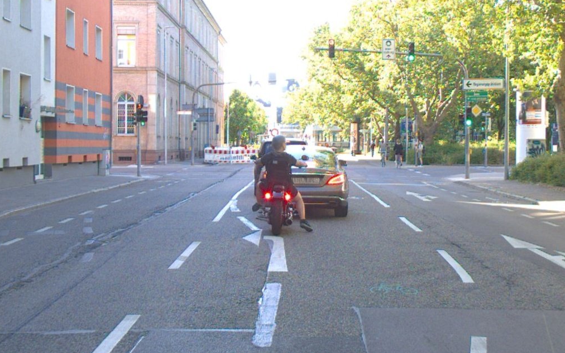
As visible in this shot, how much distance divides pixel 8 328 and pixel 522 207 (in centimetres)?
1753

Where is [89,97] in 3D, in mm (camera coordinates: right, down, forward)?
(-7987, -3111, 37400)

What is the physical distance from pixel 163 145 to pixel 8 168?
1362 inches

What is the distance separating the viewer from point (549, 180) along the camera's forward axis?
3130 centimetres

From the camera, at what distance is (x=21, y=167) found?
95.6 feet

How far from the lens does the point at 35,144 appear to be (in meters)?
29.8

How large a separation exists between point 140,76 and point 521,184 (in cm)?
3229

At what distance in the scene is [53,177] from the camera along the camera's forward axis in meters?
32.7

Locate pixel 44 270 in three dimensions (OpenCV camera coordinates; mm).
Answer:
(-2983, 1122, 11441)

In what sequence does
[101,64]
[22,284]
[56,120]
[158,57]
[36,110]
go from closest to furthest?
[22,284] < [36,110] < [56,120] < [101,64] < [158,57]

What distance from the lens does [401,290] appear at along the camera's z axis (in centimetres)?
957

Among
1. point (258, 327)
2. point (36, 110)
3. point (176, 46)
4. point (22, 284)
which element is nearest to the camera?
point (258, 327)

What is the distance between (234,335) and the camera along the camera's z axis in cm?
727

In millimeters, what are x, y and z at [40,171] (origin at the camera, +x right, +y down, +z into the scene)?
(-8500, -185, 31977)

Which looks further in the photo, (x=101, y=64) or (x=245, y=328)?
(x=101, y=64)

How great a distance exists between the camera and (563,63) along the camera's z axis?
31039mm

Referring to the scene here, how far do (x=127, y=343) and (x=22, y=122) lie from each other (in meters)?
22.5

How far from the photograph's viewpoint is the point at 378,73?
6796cm

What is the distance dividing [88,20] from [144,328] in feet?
102

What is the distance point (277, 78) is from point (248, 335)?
55.5 m

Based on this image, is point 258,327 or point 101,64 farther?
point 101,64

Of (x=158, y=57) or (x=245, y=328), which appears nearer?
(x=245, y=328)

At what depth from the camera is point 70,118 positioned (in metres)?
35.2
